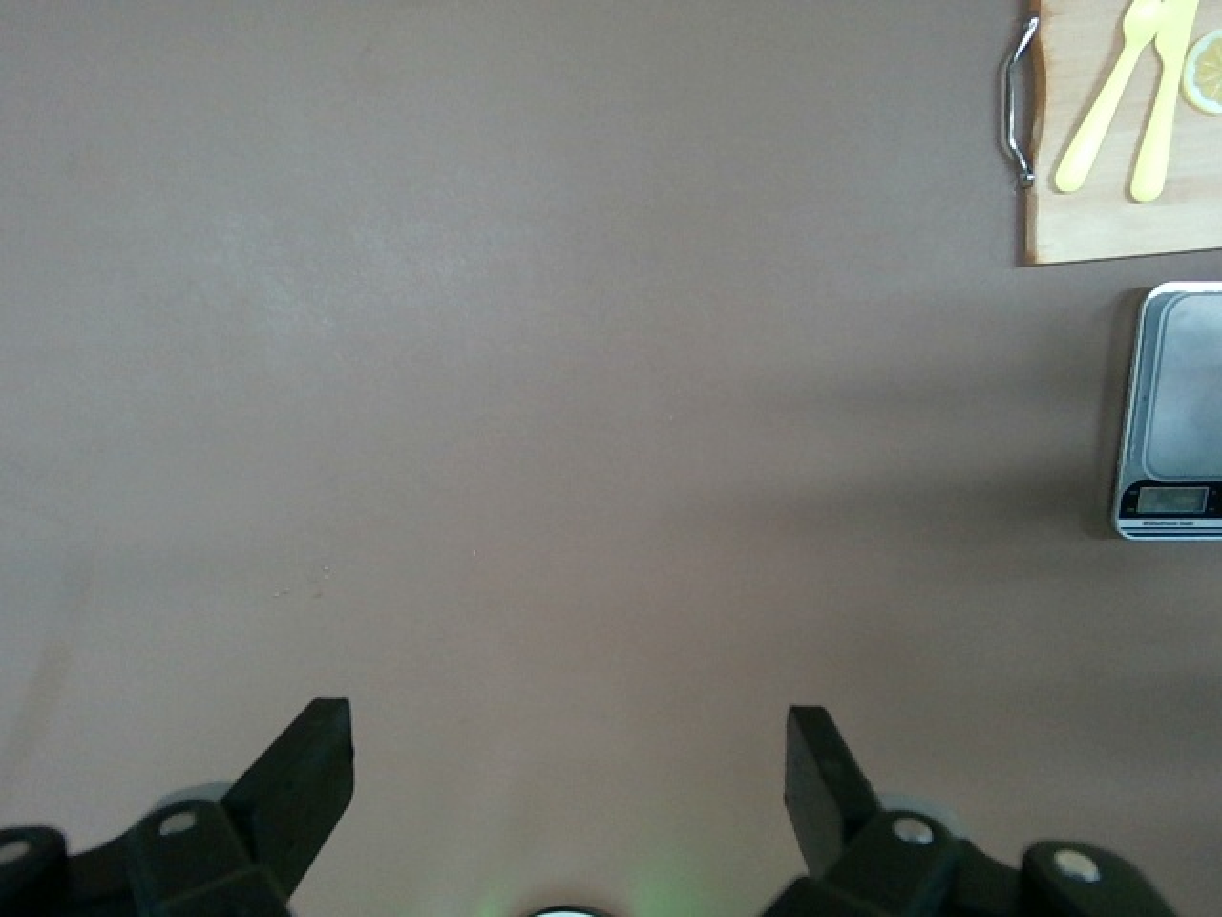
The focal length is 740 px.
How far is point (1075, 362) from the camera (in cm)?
59.0
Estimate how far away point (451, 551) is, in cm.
62.6
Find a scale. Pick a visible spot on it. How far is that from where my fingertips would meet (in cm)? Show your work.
Where the fingertips would meet: at (570, 746), depth ≈ 16.4 cm
Scale: at (1169, 476), depth ≈ 57.1 cm
Ahead = object depth − fingertip depth = 57.1 − 16.4 = 40.7 cm
Right of the fingertips ≈ 44.0 cm
Down from the fingertips ≈ -5.5 cm
Total distance = √(ahead² + right² + down²) = √(40.7² + 44.0² + (-5.5)²) = 60.2 cm
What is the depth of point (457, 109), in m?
0.56
